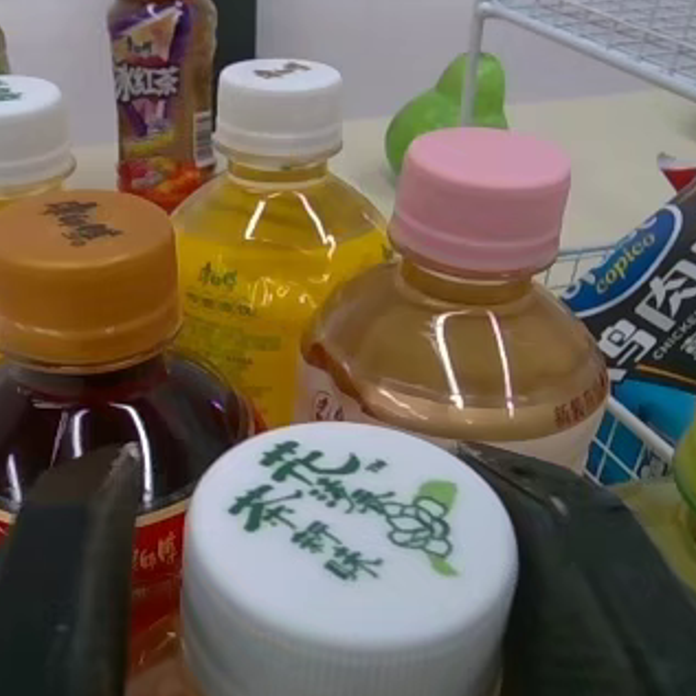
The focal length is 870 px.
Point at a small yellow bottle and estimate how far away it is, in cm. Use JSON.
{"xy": [3, 124], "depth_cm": 17.8}
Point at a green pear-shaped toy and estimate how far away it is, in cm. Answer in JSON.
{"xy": [431, 110], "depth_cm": 51.3}
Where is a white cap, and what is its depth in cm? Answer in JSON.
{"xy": [348, 549], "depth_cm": 7.6}
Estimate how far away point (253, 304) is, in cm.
20.5
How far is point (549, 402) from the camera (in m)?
0.156
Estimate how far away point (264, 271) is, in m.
0.204
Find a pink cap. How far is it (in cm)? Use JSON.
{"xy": [479, 200], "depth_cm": 14.4}
